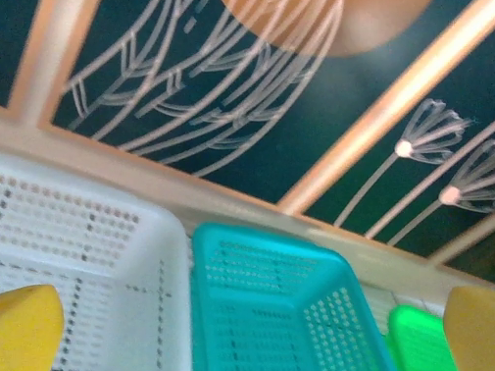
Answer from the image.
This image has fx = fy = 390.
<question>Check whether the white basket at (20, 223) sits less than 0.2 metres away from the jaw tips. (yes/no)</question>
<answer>No</answer>
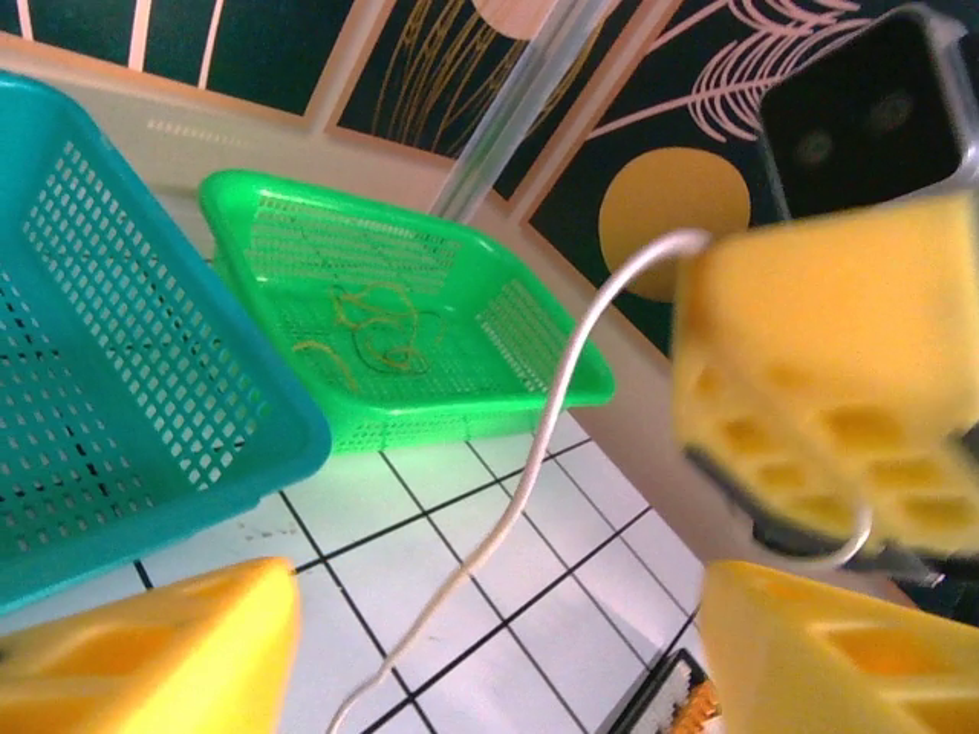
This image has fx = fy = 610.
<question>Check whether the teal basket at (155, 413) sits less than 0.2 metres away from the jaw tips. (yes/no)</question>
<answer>No</answer>
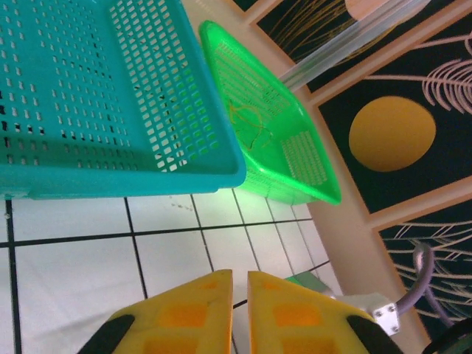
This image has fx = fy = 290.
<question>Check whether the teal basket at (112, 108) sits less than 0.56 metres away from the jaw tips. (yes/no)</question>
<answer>Yes</answer>
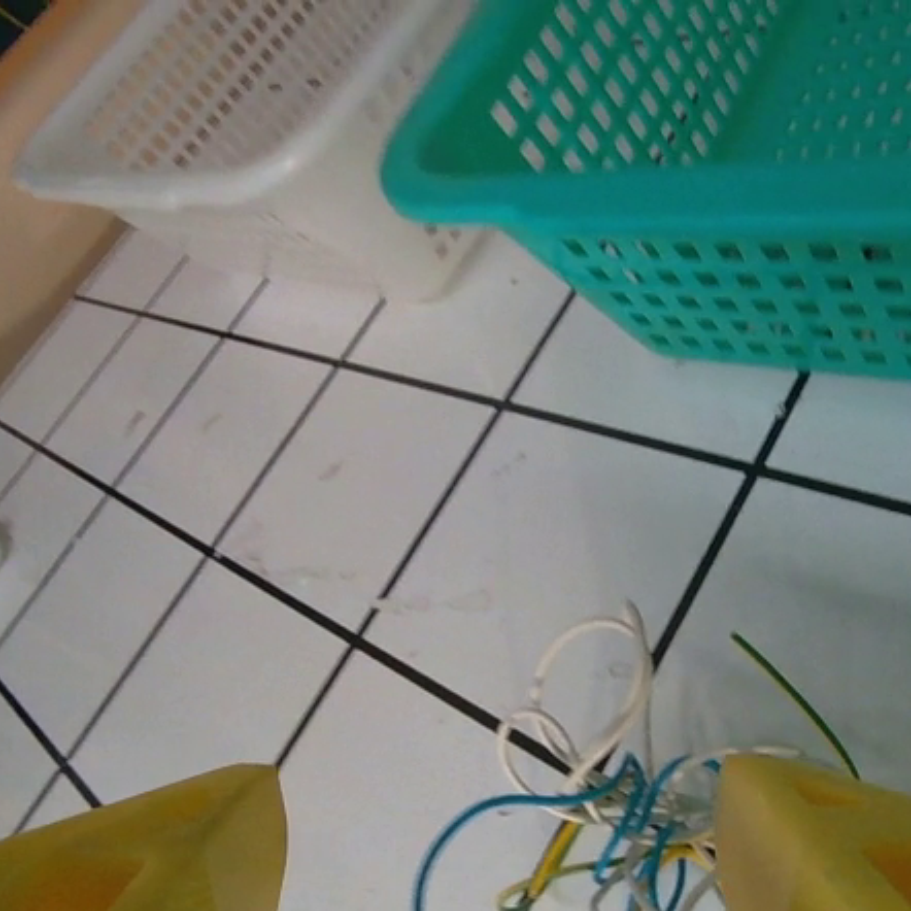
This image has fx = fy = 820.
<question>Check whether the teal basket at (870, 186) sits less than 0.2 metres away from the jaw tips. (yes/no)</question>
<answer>Yes</answer>
